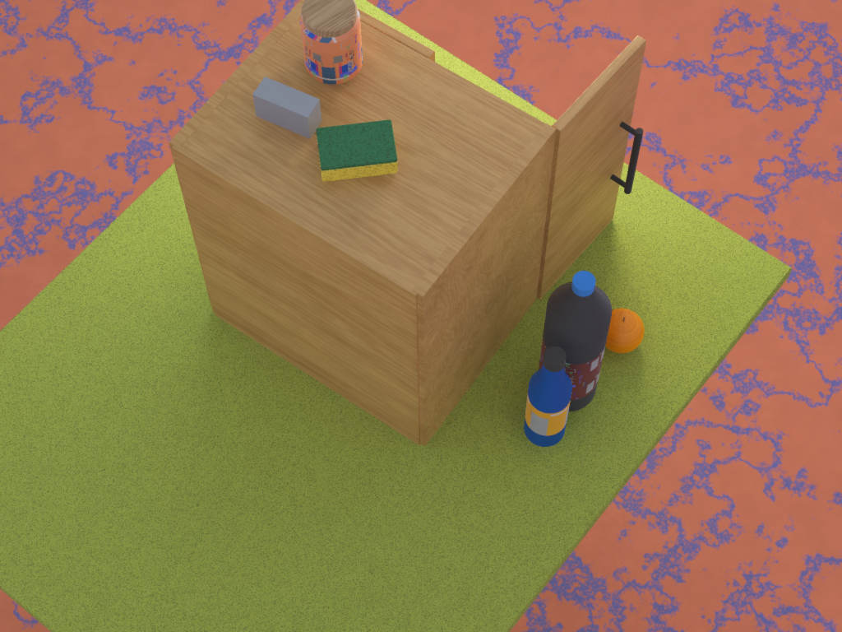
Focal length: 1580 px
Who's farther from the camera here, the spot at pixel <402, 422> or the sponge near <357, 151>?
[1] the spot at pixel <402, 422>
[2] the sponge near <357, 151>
[1]
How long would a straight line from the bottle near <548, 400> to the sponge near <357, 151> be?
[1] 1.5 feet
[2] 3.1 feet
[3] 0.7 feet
[1]
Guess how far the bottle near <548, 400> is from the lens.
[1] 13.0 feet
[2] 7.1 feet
[2]
